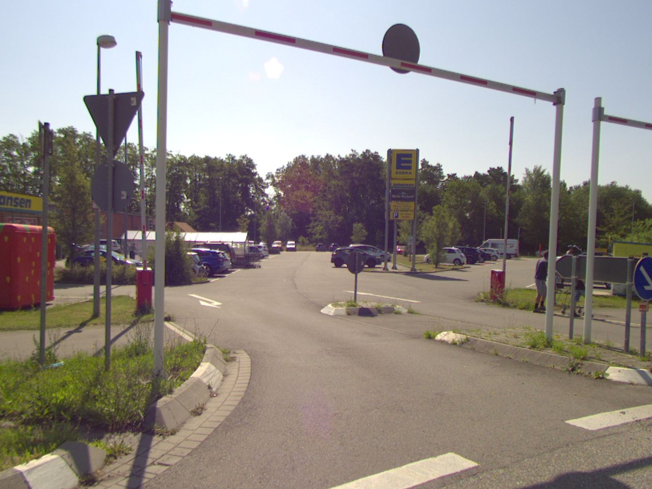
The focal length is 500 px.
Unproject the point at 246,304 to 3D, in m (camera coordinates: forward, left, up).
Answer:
(14.63, 2.35, -1.69)

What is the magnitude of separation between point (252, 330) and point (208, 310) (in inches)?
138

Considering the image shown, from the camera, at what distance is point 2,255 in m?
12.2

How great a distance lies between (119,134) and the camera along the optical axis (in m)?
5.75

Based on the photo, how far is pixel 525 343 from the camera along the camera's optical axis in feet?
26.9

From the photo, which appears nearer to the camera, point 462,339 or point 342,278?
point 462,339

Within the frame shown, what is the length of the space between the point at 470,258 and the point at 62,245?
122 ft

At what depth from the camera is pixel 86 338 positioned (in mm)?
7948

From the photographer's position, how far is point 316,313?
497 inches

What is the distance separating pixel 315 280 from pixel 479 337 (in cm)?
1811

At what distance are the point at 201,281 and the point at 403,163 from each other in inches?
662

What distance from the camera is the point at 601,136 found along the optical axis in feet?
27.0

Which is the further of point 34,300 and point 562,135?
point 34,300

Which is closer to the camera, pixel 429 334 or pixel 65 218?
pixel 429 334

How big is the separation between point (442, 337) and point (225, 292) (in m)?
11.3

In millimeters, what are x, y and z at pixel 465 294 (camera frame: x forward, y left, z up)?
(19941, -5263, -1868)

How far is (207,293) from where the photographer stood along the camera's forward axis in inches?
719

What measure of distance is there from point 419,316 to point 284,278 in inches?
616

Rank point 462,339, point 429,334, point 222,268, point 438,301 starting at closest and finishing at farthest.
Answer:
point 462,339 → point 429,334 → point 438,301 → point 222,268

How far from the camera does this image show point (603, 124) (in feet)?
28.7

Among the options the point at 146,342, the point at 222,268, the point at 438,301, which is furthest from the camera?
the point at 222,268

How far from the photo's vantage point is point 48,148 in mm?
5721

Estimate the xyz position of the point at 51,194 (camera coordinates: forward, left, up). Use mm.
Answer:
(5750, 3296, 584)
